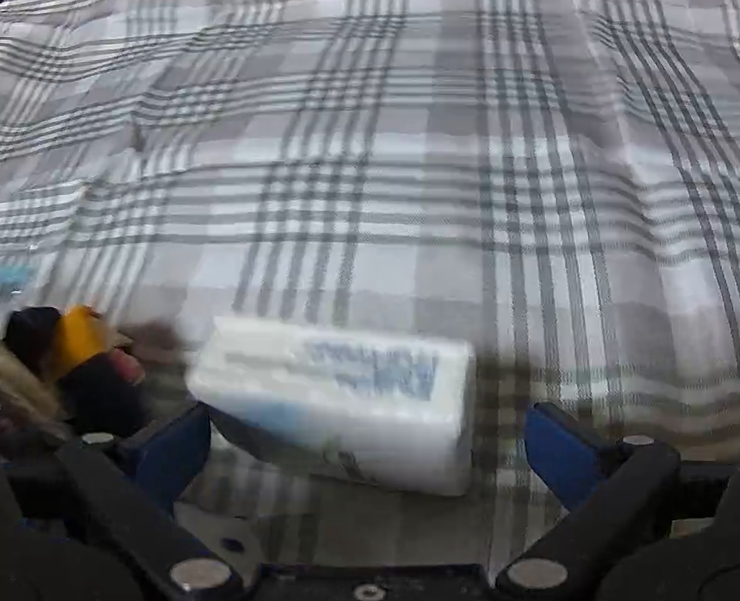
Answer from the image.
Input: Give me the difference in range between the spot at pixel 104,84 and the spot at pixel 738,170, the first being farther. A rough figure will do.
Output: It's 14 centimeters deeper.
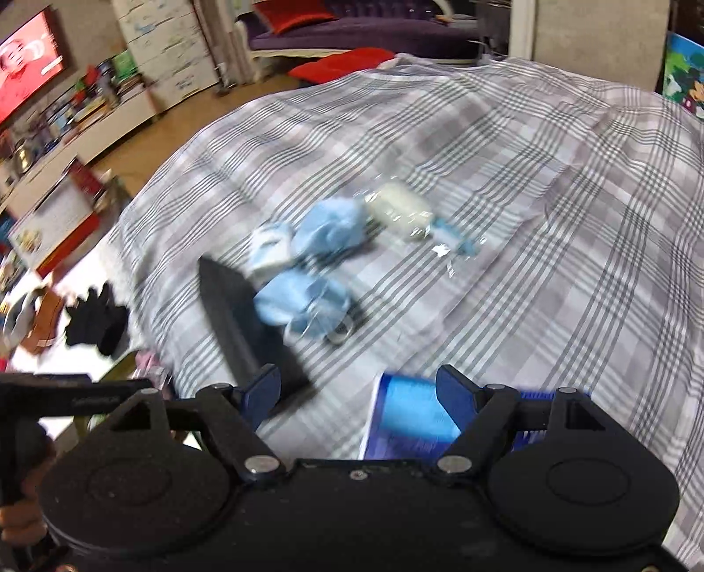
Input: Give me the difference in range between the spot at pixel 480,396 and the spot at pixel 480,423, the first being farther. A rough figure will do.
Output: It's 2 centimeters deeper.
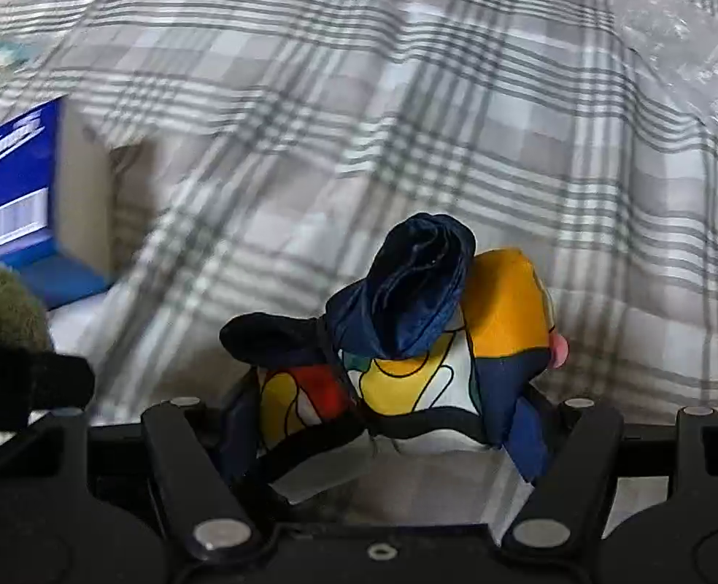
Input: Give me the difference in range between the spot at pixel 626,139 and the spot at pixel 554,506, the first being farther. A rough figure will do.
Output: It's 21 centimeters deeper.
